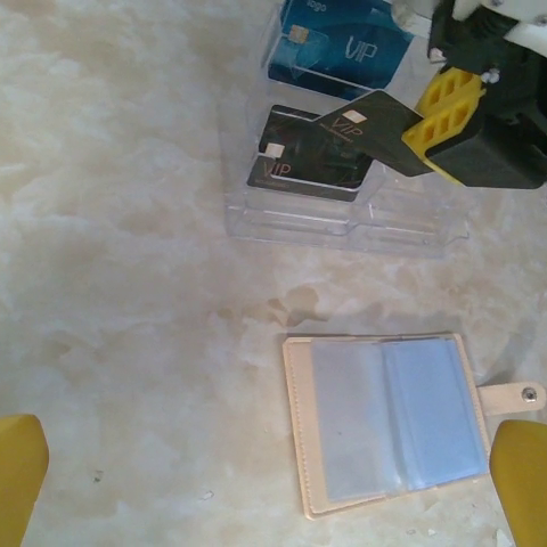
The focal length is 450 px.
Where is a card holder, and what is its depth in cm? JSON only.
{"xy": [388, 409], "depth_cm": 29.7}
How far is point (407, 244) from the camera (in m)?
0.37
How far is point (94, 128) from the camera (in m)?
0.28
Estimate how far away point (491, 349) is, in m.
0.37
